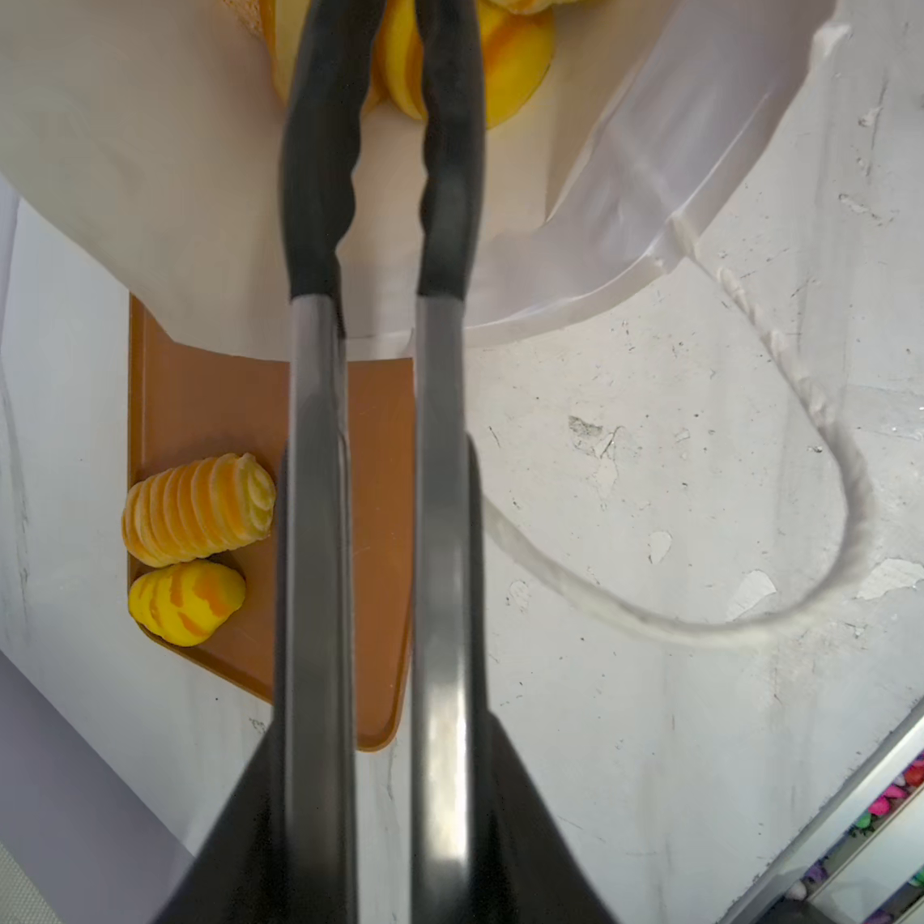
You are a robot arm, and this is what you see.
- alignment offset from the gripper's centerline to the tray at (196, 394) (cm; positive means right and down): [-14, 8]
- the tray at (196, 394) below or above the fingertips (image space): above
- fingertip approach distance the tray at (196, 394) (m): 0.34
